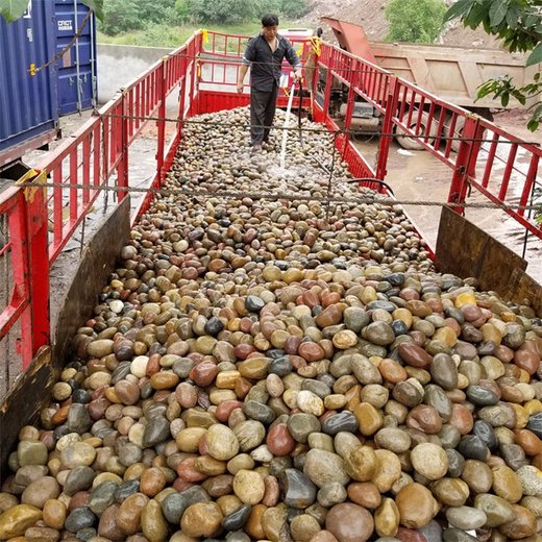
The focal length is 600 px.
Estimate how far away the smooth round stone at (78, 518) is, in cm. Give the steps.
Edge pixels: (64, 527), (95, 516)
True span ~ 12.6 cm
Span in the image = sqrt((95 - 64)**2 + (527 - 516)**2) = 33 px
Depth = focal length * true span / span in the image = 600 * 12.6 / 33 = 229.1 cm
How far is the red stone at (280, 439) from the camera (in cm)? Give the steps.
Edge pixels: (280, 422), (280, 456)
True span ~ 13.4 cm
Span in the image = 456 - 422 = 34 px
Depth = focal length * true span / span in the image = 600 * 13.4 / 34 = 236.5 cm
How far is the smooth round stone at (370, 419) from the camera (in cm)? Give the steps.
Edge pixels: (366, 402), (366, 436)
True span ~ 13.3 cm
Span in the image = 436 - 402 = 34 px
Depth = focal length * true span / span in the image = 600 * 13.3 / 34 = 234.7 cm
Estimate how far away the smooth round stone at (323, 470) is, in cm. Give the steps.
Edge pixels: (303, 471), (346, 471)
True span ~ 15.7 cm
Span in the image = 346 - 303 = 43 px
Depth = focal length * true span / span in the image = 600 * 15.7 / 43 = 219.1 cm
